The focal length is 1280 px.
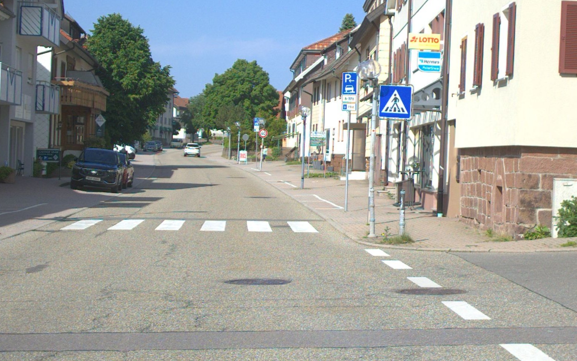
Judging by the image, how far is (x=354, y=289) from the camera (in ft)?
48.1

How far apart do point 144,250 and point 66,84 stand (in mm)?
40206

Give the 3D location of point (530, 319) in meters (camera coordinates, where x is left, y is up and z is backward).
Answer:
(-2.26, -1.28, -11.94)

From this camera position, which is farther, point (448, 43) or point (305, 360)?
point (448, 43)

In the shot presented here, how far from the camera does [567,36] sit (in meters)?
22.2

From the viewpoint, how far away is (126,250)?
68.1ft

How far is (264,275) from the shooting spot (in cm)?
1635

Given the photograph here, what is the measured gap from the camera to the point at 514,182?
80.0ft

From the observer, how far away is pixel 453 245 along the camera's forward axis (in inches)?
865

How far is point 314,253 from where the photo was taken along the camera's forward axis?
67.2 ft

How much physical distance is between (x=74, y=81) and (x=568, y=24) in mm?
47651

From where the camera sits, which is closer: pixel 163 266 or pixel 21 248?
pixel 163 266

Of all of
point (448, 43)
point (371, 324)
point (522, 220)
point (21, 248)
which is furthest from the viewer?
point (448, 43)

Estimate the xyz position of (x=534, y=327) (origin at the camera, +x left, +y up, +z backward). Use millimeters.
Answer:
(-2148, -1281, -11200)

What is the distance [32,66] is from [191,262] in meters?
35.4

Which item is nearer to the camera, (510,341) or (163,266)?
(510,341)

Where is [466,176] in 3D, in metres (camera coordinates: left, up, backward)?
(-4.35, 0.10, -31.42)

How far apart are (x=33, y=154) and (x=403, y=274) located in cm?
4649

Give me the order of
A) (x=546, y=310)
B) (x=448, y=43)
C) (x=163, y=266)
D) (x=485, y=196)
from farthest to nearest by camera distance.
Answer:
(x=448, y=43), (x=485, y=196), (x=163, y=266), (x=546, y=310)

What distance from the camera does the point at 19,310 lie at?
41.6 feet

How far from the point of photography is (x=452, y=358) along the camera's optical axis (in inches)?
373

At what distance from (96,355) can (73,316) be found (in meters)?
2.47

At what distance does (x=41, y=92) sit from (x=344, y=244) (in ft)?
111
